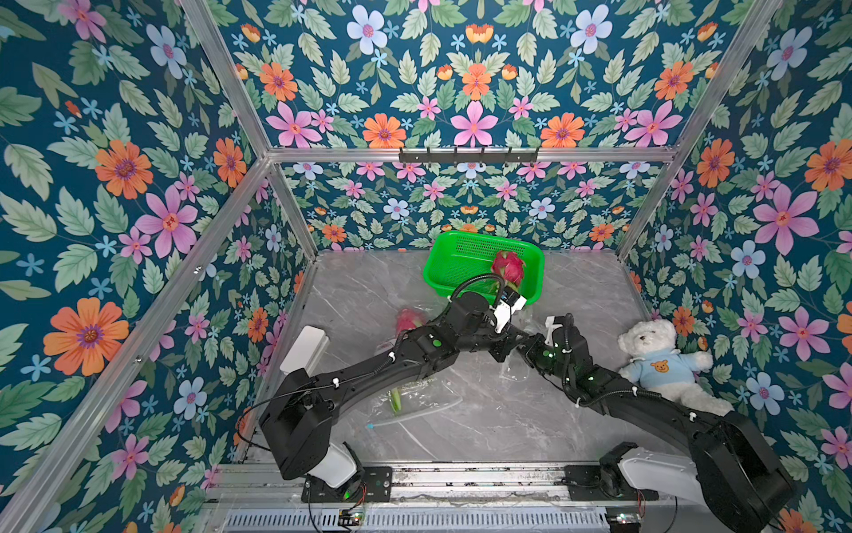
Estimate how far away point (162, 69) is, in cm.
64.5
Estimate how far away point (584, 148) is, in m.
0.951
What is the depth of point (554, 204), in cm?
110.5
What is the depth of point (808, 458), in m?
0.626
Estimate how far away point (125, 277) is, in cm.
56.6
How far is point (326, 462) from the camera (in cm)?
54.0
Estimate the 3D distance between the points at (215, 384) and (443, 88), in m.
0.917
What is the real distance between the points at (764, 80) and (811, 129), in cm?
17.8
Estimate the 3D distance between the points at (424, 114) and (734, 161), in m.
0.775
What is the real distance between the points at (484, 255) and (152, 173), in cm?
90.1
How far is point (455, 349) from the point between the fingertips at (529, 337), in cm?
21.1
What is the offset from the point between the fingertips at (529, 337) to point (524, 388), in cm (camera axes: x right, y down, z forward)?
2.8, 16.9, 17.1
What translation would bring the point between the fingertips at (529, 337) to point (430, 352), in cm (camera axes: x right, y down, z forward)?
-21.1, -0.3, -16.4
